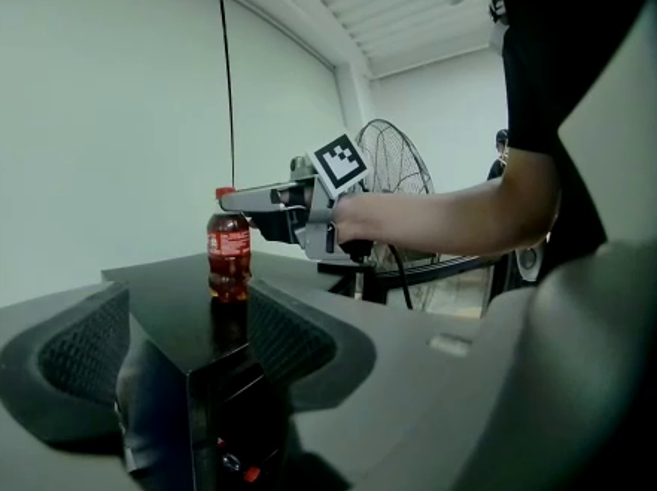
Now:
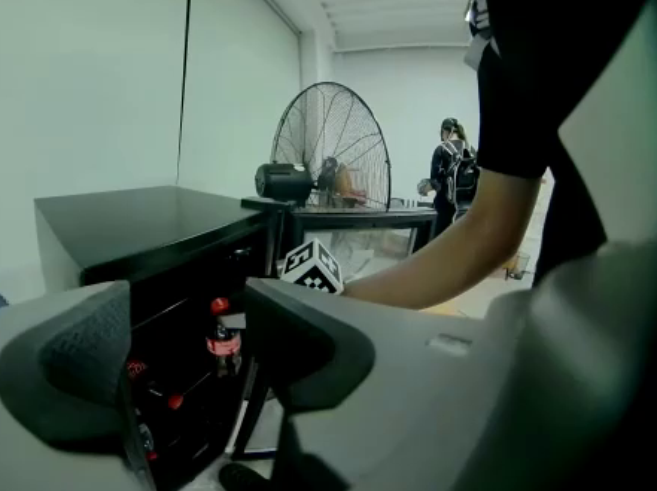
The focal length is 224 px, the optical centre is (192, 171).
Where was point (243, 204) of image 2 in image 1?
[320, 269]
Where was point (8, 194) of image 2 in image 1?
[65, 255]
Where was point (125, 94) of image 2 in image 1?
[176, 152]
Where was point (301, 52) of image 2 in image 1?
[339, 87]
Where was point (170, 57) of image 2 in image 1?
[215, 111]
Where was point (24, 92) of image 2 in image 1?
[80, 156]
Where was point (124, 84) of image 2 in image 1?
[174, 142]
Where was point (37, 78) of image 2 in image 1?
[92, 142]
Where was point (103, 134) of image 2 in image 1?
[157, 193]
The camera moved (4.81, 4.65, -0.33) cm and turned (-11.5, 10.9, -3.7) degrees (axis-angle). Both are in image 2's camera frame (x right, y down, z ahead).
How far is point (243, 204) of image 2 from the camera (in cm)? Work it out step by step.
Same point in image 1: (320, 269)
Lens distortion: too large to triangulate
Depth ~ 43.4 cm
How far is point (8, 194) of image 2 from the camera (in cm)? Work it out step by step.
Same point in image 1: (65, 255)
Lens distortion: too large to triangulate
Depth ~ 64.0 cm
